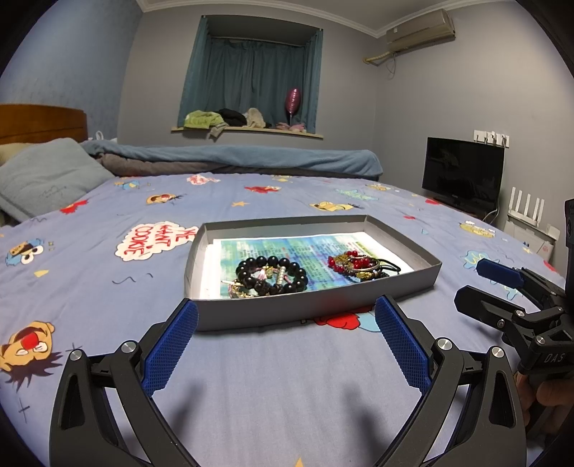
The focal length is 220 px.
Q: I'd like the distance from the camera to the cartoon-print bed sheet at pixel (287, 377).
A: 0.4 ft
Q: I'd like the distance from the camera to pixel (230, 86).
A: 7.4 ft
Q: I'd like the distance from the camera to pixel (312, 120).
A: 7.2 ft
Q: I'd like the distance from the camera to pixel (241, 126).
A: 6.9 ft
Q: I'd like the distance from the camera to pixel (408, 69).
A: 5.1 ft
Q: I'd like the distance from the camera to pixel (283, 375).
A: 0.4 ft
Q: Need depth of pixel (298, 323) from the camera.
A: 0.6 ft
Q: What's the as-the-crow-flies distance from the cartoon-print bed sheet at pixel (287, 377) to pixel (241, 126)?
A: 7.9 ft
